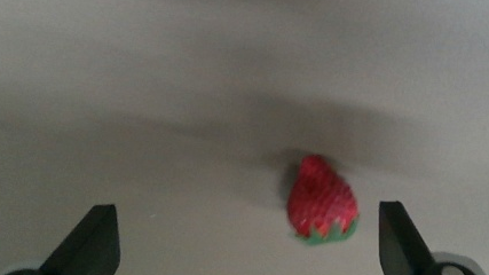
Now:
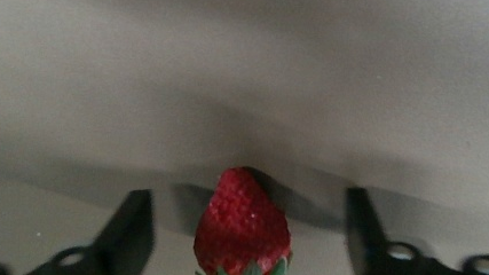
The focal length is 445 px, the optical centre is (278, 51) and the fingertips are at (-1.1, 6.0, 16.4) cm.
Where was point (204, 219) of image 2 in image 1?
[294, 194]
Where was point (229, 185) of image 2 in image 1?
[310, 167]
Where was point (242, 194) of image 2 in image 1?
[321, 174]
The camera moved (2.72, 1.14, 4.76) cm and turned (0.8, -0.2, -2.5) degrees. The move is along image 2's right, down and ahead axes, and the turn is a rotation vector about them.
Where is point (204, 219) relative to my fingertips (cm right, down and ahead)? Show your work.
Match in image 1: (294, 194)
Lens distortion: small
Corrected for the turn = (294, 194) rotated by (-0.8, 0.2, 2.5) degrees = (289, 201)
Shift in x = 289 - 204 = 85 px
Pixels from centre = 289 - 278 = 11 px
Depth = (focal length * move right - pixels from centre * move ahead) / shift = (445 * 2.72 - 11 * 4.76) / 85 = (1210.4 - 52.36) / 85 = 1158.04 / 85 = 13.6 cm
Right of the camera = (x - centre x) * depth / focal length = (204 - 278) * 13.6 / 445 = -2.3 cm
Down from the camera = (y - centre y) * depth / focal length = (219 - 51) * 13.6 / 445 = 5.1 cm
Offset = (right, down, depth) - fingertips = (-2.3, 5.1, 13.6) - (-1.1, 6.0, 16.4) = (-1.2, -0.9, -2.8) cm
Would the fingertips close on that exact spot? maybe
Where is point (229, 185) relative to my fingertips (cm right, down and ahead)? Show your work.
Match in image 1: (310, 167)
Lens distortion: small
Corrected for the turn = (310, 167) rotated by (-0.8, 0.2, 2.5) degrees = (306, 175)
Shift in x = 306 - 229 = 77 px
Pixels from centre = 306 - 278 = 28 px
Depth = (focal length * move right - pixels from centre * move ahead) / shift = (445 * 2.72 - 28 * 4.76) / 77 = (1210.4 - 133.28) / 77 = 1077.12 / 77 = 14.0 cm
Right of the camera = (x - centre x) * depth / focal length = (229 - 278) * 14.0 / 445 = -1.5 cm
Down from the camera = (y - centre y) * depth / focal length = (185 - 51) * 14.0 / 445 = 4.2 cm
Offset = (right, down, depth) - fingertips = (-1.5, 4.2, 14.0) - (-1.1, 6.0, 16.4) = (-0.4, -1.8, -2.4) cm
Would the fingertips close on that exact spot? no
